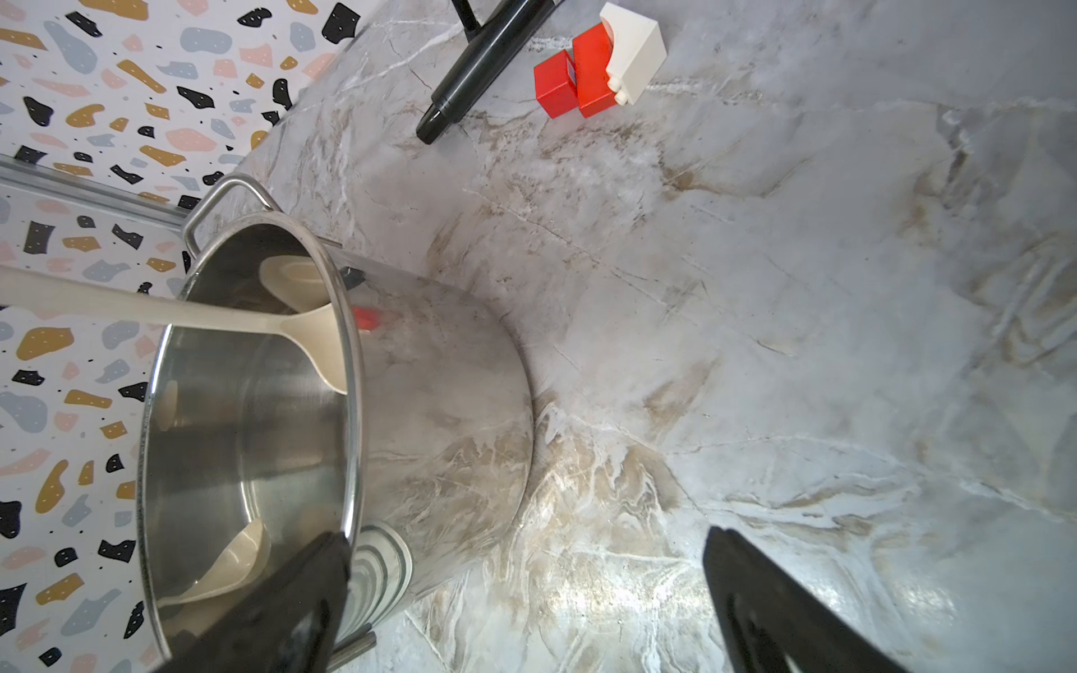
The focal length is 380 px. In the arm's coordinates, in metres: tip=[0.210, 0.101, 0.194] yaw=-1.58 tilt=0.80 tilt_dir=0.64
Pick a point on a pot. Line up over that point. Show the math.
Pot: at (442, 379)
Spot straight below the gripper: (680, 455)
Gap right in the image ~ -0.101 m
Gap up in the image ~ 0.043 m
Image right, in the arm's axes = (cos(yaw), sin(yaw)) = (cos(-1.58), sin(-1.58)) = (-0.009, -1.000)
Image up, in the arm's axes = (-sin(yaw), cos(yaw)) = (1.000, -0.009)
Move = gap right * image right + gap up * image up = -0.101 * (-0.009, -1.000) + 0.043 * (1.000, -0.009) = (0.044, 0.101) m
New position = tip + move = (0.210, 0.101) + (0.044, 0.101) = (0.254, 0.202) m
Length of the move = sqrt(0.044**2 + 0.101**2) = 0.110 m
Lined up before moving (within 0.02 m)? 0.110 >= 0.02, so no
